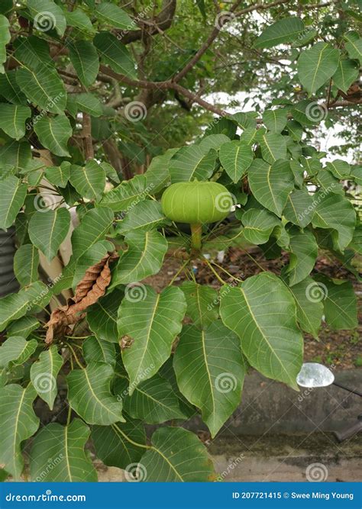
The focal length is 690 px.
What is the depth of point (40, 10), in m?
0.921
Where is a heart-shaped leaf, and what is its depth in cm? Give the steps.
Pixel: (266, 326)
Endpoints: (246, 280), (295, 388)
Apparent size = sqrt((295 - 246)**2 + (388 - 280)**2) = 119 px
Real size ~ 12.8 cm
Distance = focal length * real size / apparent size = 690 * 12.8 / 119 = 74.2 cm
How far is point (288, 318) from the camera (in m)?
0.737
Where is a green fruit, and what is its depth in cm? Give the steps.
Pixel: (196, 202)
Endpoints: (161, 203), (232, 201)
Apparent size = sqrt((232 - 161)**2 + (203 - 201)**2) = 71 px
Real size ~ 8.2 cm
Distance = focal length * real size / apparent size = 690 * 8.2 / 71 = 79.7 cm
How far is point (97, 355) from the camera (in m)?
0.828
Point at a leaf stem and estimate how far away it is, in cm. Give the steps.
Pixel: (130, 439)
Endpoints: (112, 426), (152, 448)
Apparent size = sqrt((152 - 112)**2 + (448 - 426)**2) = 46 px
Real size ~ 5.7 cm
Distance = focal length * real size / apparent size = 690 * 5.7 / 46 = 85.5 cm
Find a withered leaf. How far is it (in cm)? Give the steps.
Pixel: (81, 298)
Endpoints: (46, 342), (117, 253)
Apparent size = sqrt((117 - 46)**2 + (342 - 253)**2) = 114 px
Real size ~ 13.3 cm
Distance = focal length * real size / apparent size = 690 * 13.3 / 114 = 80.5 cm
